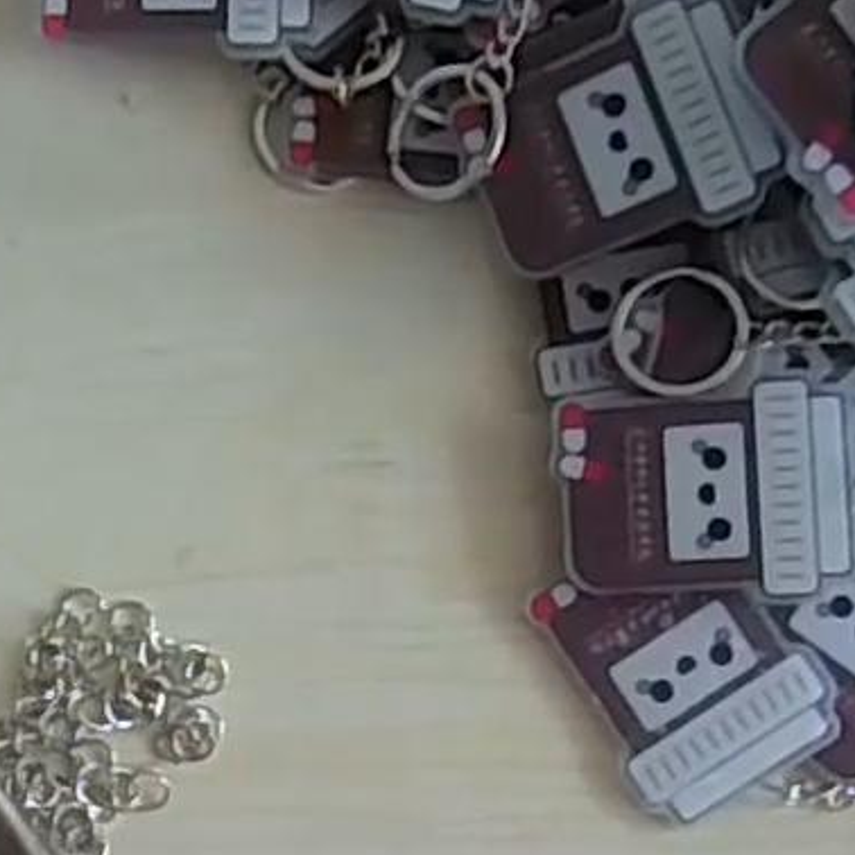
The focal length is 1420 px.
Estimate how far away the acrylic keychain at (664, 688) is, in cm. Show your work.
Endpoints: (560, 583), (700, 819)
True span ~ 5.1 cm
Apparent span = sqrt((700 - 560)**2 + (819 - 583)**2) = 274 px
Depth = focal length * true span / apparent span = 1420 * 5.1 / 274 = 26.4 cm
